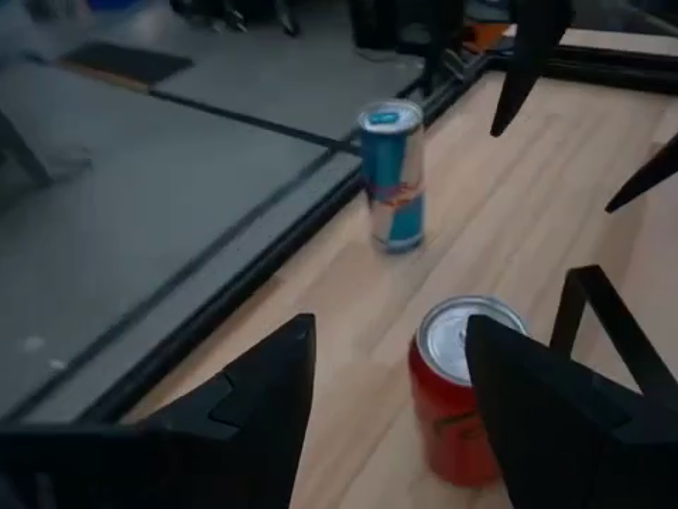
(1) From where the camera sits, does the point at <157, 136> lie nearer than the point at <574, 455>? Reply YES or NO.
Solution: NO
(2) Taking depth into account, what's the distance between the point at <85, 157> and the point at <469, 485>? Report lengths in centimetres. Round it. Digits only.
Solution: 282
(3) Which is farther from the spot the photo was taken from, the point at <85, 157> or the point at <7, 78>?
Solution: point at <7, 78>
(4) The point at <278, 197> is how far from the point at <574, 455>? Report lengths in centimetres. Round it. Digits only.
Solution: 199
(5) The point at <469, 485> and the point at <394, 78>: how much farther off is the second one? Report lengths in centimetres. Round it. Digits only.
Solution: 241
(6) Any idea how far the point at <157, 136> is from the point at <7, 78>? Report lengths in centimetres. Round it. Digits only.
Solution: 199
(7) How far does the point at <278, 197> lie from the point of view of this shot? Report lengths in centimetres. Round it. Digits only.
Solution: 202
